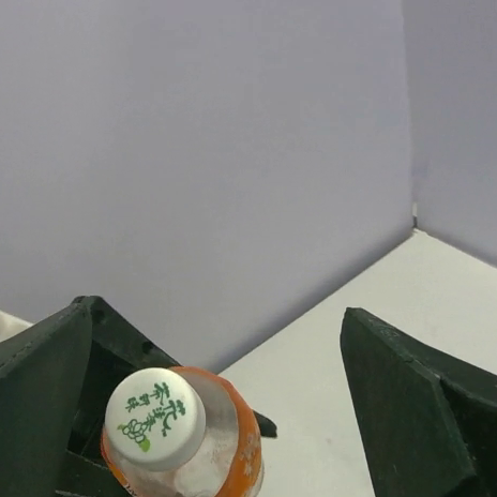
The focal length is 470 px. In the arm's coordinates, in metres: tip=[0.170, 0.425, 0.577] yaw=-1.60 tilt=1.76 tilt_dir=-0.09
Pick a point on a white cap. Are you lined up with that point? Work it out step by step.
White cap: at (155, 410)
Going straight down, the gripper lands at: (259, 419)
Error right in the picture: about -0.023 m
Error up in the picture: about -0.022 m
Picture right, in the arm's axes = (cos(yaw), sin(yaw)) = (cos(-1.60), sin(-1.60)) = (-0.029, -1.000)
Picture up, in the arm's axes = (-sin(yaw), cos(yaw)) = (1.000, -0.029)
Move = error right * picture right + error up * picture up = -0.023 * (-0.029, -1.000) + (-0.022) * (1.000, -0.029) = (-0.021, 0.024) m
Goal = tip + move = (0.170, 0.425) + (-0.021, 0.024) = (0.149, 0.449) m
Length of the move = sqrt((-0.021)^2 + 0.024^2) = 0.032 m
Lined up (within 0.02 m)? 0.032 >= 0.02, so no
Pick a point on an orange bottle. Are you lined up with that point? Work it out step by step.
Orange bottle: at (181, 437)
Going straight down, the gripper lands at: (259, 419)
Error right in the picture: about -0.016 m
Error up in the picture: about -0.029 m
Picture right, in the arm's axes = (cos(yaw), sin(yaw)) = (cos(-1.60), sin(-1.60)) = (-0.029, -1.000)
Picture up, in the arm's axes = (-sin(yaw), cos(yaw)) = (1.000, -0.029)
Move = error right * picture right + error up * picture up = -0.016 * (-0.029, -1.000) + (-0.029) * (1.000, -0.029) = (-0.029, 0.017) m
Goal = tip + move = (0.170, 0.425) + (-0.029, 0.017) = (0.141, 0.442) m
Length of the move = sqrt((-0.029)^2 + 0.017^2) = 0.034 m
Lined up (within 0.02 m)? 0.034 >= 0.02, so no
